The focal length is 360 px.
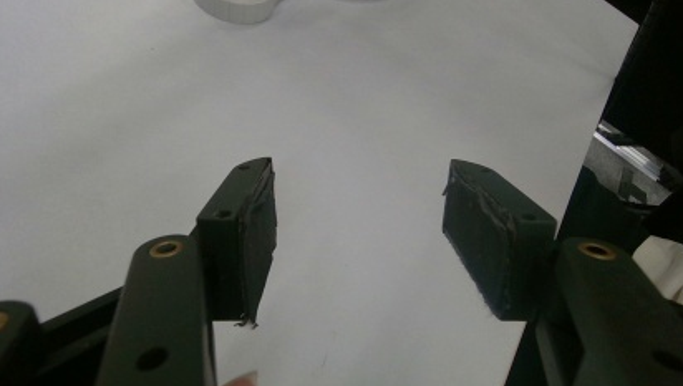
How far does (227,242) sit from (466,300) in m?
0.163

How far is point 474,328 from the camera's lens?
19.5cm

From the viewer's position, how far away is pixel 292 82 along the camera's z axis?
239 mm

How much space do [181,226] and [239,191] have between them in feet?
0.324

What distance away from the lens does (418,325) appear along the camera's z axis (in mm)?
186

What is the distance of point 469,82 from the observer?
0.998ft

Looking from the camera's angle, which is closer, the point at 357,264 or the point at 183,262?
the point at 183,262

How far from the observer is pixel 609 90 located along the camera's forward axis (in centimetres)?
37.8

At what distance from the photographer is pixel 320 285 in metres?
0.179

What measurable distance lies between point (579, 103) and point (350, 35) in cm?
23.4

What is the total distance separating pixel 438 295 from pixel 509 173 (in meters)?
0.121

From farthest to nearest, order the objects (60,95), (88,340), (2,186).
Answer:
(60,95), (2,186), (88,340)

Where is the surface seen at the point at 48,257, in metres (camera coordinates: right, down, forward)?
(-0.122, 0.027, 0.147)

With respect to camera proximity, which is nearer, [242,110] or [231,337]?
[231,337]

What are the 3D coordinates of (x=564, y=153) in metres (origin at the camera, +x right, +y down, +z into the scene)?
(0.185, -0.033, 0.298)

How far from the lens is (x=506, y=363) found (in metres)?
0.191

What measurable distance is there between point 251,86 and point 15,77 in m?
0.118

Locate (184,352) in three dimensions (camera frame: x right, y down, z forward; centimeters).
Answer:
(-2.3, 2.3, 5.3)

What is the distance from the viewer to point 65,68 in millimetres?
191

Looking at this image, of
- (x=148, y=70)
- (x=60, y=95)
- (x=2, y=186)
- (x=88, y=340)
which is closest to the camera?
(x=88, y=340)

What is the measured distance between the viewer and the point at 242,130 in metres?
0.209

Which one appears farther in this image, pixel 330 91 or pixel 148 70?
pixel 330 91

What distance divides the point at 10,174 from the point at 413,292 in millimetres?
199
